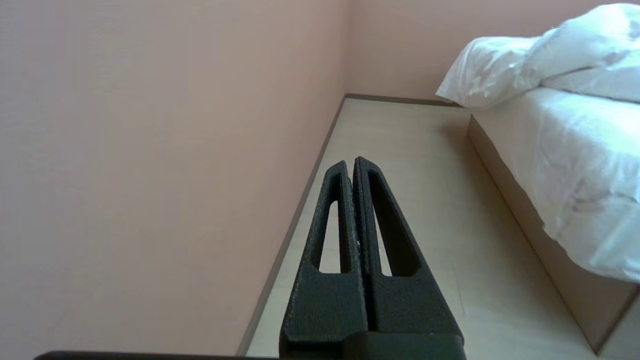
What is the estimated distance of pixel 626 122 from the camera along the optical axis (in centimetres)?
69.2

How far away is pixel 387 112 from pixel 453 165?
0.87 metres

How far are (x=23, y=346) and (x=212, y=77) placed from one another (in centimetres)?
38.7

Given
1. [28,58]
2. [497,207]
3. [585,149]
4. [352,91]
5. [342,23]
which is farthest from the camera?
[352,91]

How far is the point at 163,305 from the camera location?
17.45 inches

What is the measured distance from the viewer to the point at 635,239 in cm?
63.0

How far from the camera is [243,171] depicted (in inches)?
27.25

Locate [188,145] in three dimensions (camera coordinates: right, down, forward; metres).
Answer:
(-0.181, -0.047, 0.465)

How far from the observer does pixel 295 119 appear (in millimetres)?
1100

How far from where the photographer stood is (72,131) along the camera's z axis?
28.0 cm

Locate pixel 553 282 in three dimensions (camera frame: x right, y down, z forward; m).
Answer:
(0.718, 0.315, 1.022)

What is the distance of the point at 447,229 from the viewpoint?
1.27 metres

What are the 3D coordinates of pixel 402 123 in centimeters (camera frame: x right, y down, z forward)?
(55.6, -38.3, 228.5)

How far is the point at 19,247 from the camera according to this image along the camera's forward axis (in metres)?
0.24

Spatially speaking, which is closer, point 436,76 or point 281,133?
point 281,133

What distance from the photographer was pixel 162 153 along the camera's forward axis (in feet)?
1.34

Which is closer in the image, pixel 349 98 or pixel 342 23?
pixel 342 23

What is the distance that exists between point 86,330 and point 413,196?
4.294ft

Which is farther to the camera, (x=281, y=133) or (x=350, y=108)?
(x=350, y=108)

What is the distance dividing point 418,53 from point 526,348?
2.20 m

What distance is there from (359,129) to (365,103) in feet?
1.92

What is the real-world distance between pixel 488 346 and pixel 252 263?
63.3cm

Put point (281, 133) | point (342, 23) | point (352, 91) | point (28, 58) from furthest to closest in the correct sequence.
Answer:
1. point (352, 91)
2. point (342, 23)
3. point (281, 133)
4. point (28, 58)
